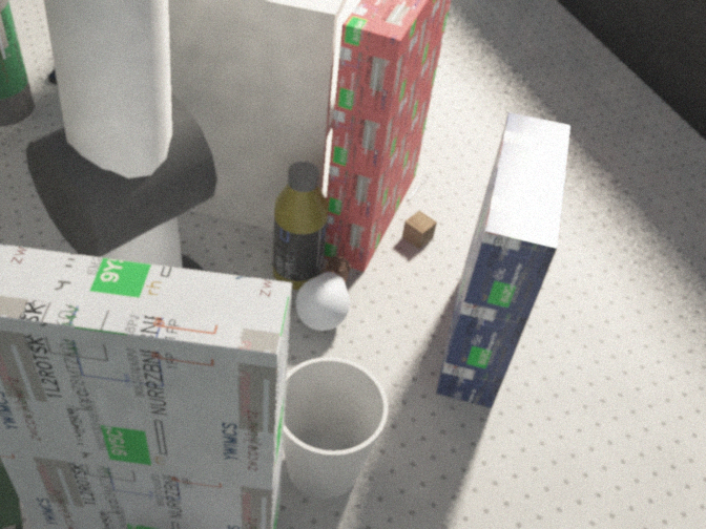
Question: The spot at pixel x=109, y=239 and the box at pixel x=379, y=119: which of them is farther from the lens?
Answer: The box at pixel x=379, y=119.

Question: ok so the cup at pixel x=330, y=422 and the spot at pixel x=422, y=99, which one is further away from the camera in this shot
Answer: The spot at pixel x=422, y=99.

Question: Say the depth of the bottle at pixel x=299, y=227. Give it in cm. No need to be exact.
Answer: 79 cm.

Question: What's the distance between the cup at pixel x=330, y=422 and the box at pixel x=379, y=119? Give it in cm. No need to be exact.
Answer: 28 cm.

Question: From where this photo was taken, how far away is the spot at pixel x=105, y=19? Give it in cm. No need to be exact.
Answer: 51 cm.

